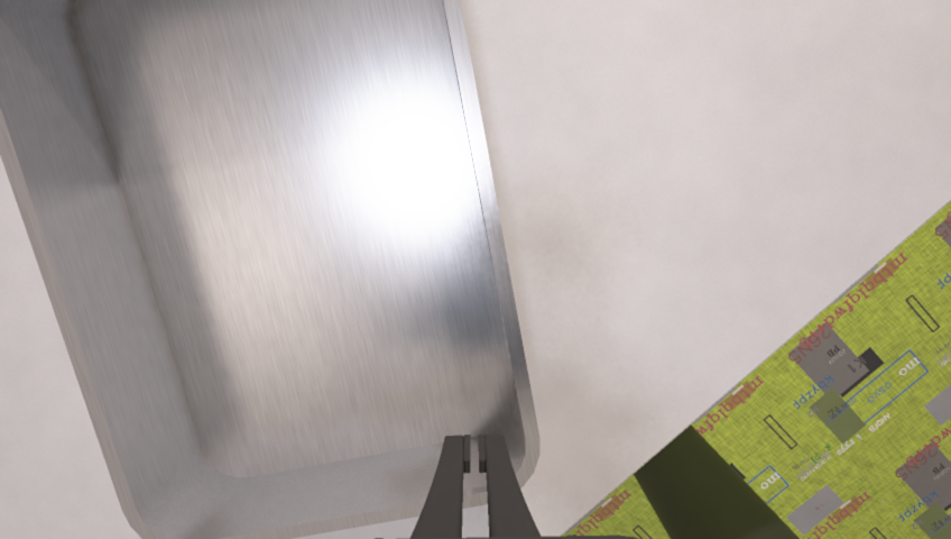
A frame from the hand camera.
Q: To get the tool pointing straight at the spot at pixel (838, 181), which way do I go and by how much?
A: 148 mm right, then 85 mm up
Q: does the gripper need to shift left to line up with the tray at (267, 253)
Yes or no?
A: yes
Q: What do the fingertips have to move, sideways, up/down and forward/back, to reach the spot at pixel (276, 524)?
A: 71 mm left, then 38 mm down, then 10 mm forward
